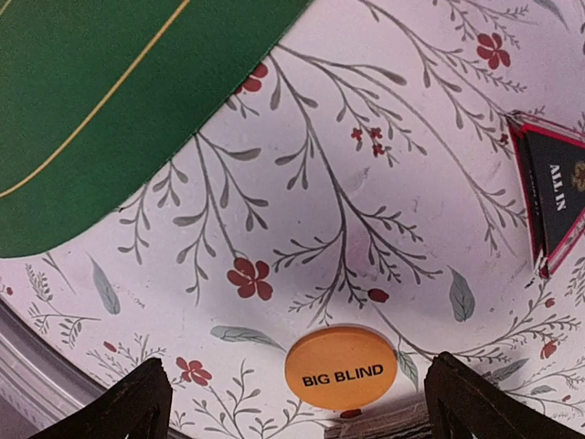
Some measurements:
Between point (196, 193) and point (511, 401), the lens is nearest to point (511, 401).
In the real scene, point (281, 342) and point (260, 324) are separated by 1.2 cm, point to point.
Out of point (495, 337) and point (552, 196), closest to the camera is point (552, 196).
